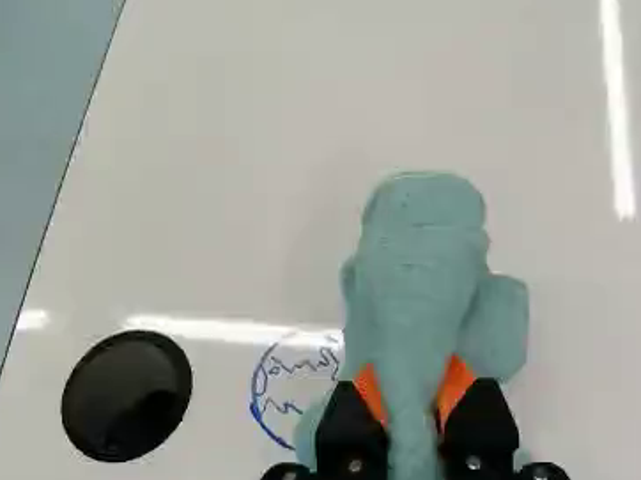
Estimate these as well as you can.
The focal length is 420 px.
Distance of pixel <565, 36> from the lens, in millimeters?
391 millimeters
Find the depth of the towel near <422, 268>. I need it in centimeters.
15.6 centimeters
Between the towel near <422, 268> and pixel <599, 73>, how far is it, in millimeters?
345 millimeters
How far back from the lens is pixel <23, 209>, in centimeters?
142.2 centimeters
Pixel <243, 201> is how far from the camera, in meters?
0.373 meters
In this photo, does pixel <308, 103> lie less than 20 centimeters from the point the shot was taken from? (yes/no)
no
